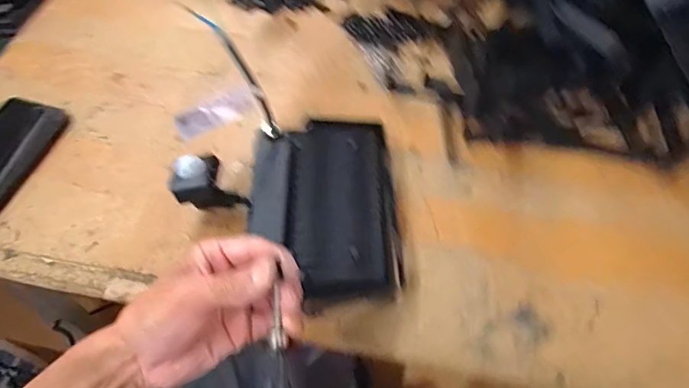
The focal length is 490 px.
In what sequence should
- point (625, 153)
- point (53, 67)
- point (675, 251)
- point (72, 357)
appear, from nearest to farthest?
point (72, 357) → point (675, 251) → point (625, 153) → point (53, 67)

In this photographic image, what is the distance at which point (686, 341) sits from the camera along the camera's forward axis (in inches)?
15.19

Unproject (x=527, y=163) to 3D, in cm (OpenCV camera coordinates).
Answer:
(18.1, -3.0, 48.9)

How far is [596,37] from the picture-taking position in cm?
50.6

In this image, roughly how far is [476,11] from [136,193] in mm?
435

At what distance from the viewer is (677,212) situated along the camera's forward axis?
457 millimetres

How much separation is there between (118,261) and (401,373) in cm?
86.0

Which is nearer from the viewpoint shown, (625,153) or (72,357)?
(72,357)

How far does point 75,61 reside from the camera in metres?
0.594

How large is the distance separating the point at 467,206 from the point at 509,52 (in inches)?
8.06

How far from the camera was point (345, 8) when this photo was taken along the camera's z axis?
2.084 ft

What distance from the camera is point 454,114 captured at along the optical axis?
0.516 meters

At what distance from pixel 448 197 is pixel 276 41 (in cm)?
30.5

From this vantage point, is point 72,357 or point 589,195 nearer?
point 72,357

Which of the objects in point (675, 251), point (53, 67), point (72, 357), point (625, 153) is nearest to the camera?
point (72, 357)

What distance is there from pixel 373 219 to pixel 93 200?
0.273 m

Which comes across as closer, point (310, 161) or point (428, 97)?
point (310, 161)

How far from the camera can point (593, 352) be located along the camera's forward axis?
1.261 ft

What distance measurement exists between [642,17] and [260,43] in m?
0.411

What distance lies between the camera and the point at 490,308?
403 millimetres

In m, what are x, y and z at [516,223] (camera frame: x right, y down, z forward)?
(0.156, 0.027, 0.446)

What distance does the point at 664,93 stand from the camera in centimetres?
47.5

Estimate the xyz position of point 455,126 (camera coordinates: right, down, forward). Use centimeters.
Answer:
(11.4, -6.9, 50.7)
